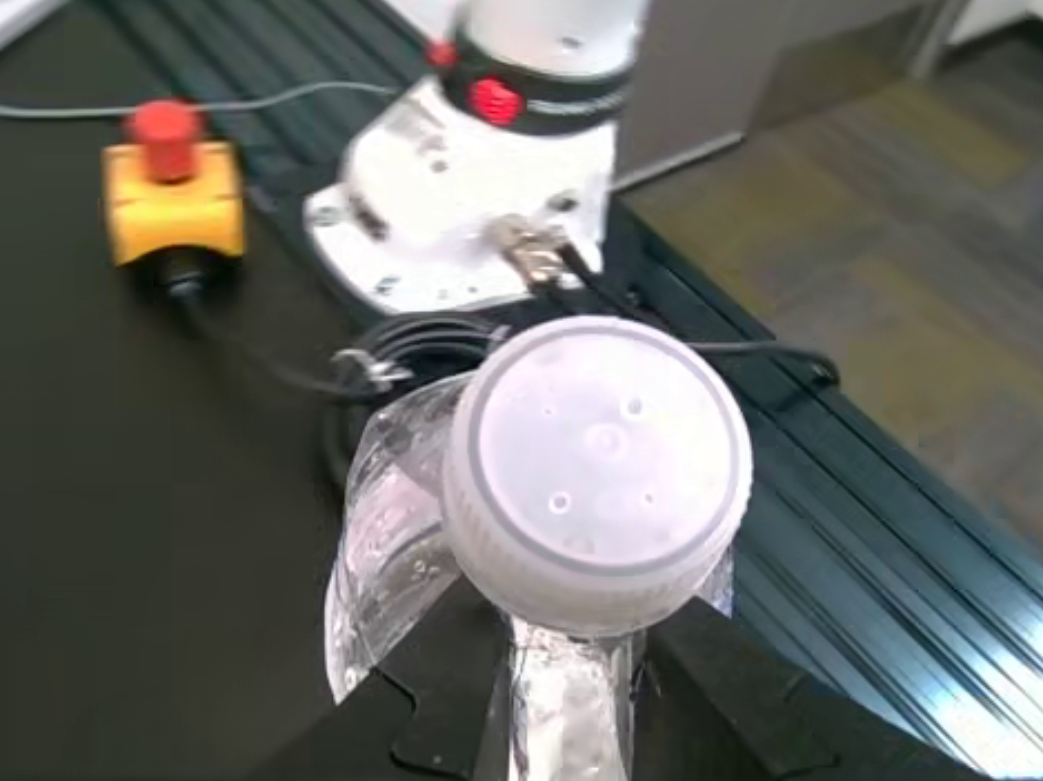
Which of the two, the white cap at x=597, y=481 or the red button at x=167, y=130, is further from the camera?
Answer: the red button
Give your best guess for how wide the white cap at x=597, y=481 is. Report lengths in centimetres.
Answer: 2.8 cm
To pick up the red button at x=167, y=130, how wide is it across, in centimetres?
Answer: 3.8 cm
